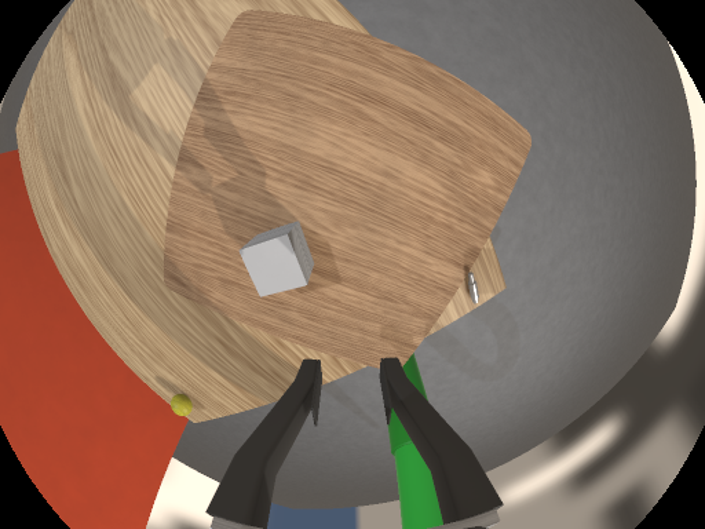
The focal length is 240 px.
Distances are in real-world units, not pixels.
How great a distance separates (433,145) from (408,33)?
837 mm

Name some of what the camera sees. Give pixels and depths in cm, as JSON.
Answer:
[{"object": "ball", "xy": [181, 404], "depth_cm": 27.2}, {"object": "block", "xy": [278, 259], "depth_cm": 16.2}, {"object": "plug", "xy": [472, 288], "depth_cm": 21.1}]

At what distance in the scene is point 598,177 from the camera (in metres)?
0.73

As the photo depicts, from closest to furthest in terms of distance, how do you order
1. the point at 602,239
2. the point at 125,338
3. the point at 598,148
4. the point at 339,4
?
the point at 339,4 < the point at 125,338 < the point at 598,148 < the point at 602,239

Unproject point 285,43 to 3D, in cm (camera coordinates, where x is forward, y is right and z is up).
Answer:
(13.0, -5.3, 17.7)

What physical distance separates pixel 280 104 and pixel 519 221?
1038mm

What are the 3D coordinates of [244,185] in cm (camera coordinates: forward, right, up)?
(17.8, -8.9, 6.5)

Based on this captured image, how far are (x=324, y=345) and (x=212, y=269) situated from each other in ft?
0.45

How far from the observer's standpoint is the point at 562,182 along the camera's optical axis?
766 millimetres

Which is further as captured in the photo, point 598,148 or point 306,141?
point 598,148

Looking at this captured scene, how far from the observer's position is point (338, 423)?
1379 millimetres

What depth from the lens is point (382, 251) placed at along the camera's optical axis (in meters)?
0.20

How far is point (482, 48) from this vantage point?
1.844 feet

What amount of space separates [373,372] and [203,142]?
122.4cm

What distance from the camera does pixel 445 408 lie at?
1.35 m

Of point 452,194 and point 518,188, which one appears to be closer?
point 452,194

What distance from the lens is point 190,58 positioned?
0.409 feet

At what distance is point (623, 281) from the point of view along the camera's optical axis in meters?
1.01
